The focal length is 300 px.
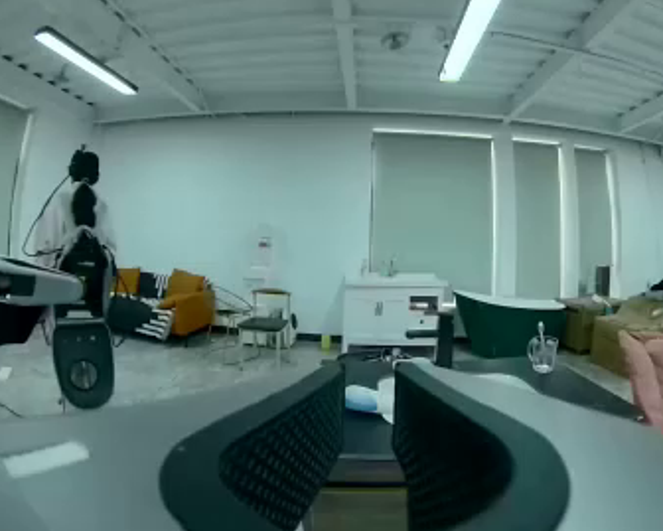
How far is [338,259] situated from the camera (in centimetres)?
339.7

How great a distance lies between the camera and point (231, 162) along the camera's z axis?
3473 millimetres

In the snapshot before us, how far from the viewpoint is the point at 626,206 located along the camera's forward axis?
2.810 metres

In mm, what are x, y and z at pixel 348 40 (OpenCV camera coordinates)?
(93, -1728, 1922)

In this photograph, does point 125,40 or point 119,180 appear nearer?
point 125,40

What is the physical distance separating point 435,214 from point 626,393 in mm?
2566

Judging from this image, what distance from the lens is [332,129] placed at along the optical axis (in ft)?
10.954

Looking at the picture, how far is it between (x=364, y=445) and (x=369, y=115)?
3503 mm

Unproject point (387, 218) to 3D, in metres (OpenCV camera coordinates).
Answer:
(0.644, -0.542, 3.369)

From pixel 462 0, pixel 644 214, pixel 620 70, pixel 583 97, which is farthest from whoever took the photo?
pixel 644 214

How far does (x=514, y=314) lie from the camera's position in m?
2.554

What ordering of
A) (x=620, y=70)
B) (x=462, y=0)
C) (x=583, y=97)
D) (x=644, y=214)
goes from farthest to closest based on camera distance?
(x=644, y=214)
(x=583, y=97)
(x=620, y=70)
(x=462, y=0)

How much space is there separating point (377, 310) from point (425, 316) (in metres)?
0.464

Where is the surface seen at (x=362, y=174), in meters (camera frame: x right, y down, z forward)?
(0.344, -1.048, 3.334)

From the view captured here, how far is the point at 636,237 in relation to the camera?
2.807 meters

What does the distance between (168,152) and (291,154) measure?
1680 mm

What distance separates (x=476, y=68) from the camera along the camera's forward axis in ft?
7.434

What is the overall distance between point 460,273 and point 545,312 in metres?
1.052

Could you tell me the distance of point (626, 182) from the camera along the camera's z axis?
109.84 inches

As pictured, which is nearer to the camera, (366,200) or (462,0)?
(462,0)

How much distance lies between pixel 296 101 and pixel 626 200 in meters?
4.472

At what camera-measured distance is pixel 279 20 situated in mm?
1863

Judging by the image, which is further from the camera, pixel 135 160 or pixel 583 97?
pixel 135 160
